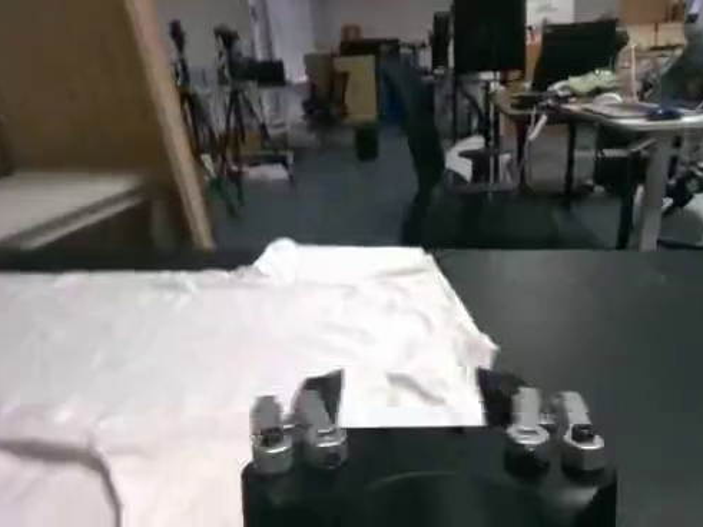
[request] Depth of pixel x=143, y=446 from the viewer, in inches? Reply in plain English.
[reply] Along the camera's viewing axis, pixel x=143, y=446 is 12 inches out.
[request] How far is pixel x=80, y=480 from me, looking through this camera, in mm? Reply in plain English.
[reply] The camera is separated from pixel x=80, y=480 by 275 millimeters.
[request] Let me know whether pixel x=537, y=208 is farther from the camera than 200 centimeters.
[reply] no
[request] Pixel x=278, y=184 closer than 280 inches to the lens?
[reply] yes
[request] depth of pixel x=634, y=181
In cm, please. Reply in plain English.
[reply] The depth of pixel x=634, y=181 is 216 centimeters.
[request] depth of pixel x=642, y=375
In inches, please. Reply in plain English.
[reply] Pixel x=642, y=375 is at a depth of 12 inches.
